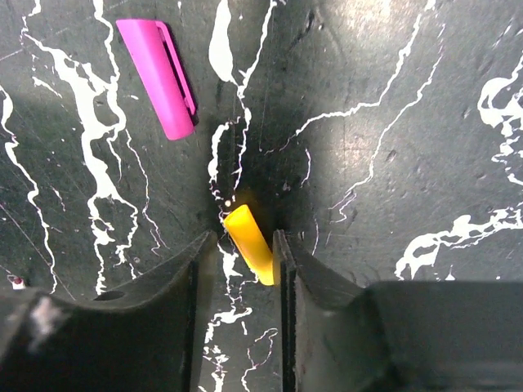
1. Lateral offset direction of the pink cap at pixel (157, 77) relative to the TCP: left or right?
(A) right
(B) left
(B)
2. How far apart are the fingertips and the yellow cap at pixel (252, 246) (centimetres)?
0.8 cm
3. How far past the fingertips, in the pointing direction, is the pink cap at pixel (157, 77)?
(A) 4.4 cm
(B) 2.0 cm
(B)
